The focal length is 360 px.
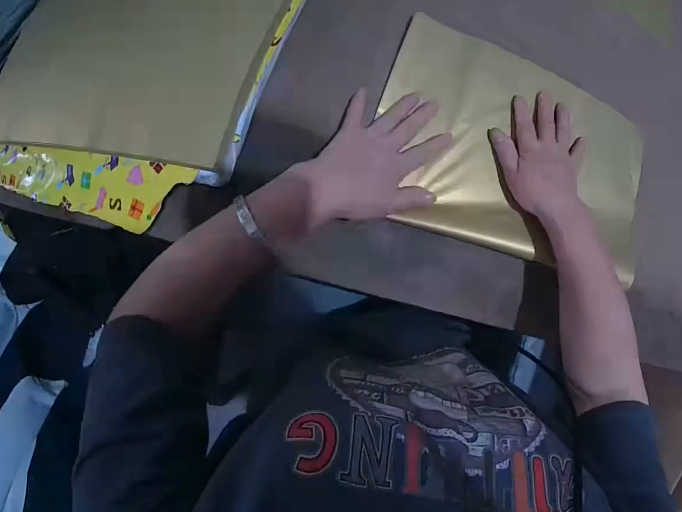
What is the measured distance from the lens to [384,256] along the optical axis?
36.9 cm

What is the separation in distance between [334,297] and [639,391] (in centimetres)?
35.6

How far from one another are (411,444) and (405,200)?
0.23 metres

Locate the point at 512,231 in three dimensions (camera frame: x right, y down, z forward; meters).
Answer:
(0.179, -0.029, 0.348)

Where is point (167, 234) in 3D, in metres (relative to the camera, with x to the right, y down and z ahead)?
(-0.191, -0.026, 0.360)

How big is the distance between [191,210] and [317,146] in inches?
5.85

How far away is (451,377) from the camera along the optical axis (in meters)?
0.27

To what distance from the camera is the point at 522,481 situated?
15.7 centimetres

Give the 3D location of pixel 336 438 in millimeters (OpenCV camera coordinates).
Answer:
(-5, 96, 172)

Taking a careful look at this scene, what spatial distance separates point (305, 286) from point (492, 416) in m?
0.29

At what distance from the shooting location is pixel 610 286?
26.7cm

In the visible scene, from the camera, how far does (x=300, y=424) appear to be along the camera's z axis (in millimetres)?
179

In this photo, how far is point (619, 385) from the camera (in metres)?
0.23

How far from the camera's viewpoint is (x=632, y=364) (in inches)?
9.28

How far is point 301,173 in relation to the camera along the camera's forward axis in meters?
0.30

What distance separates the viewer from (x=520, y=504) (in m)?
0.15
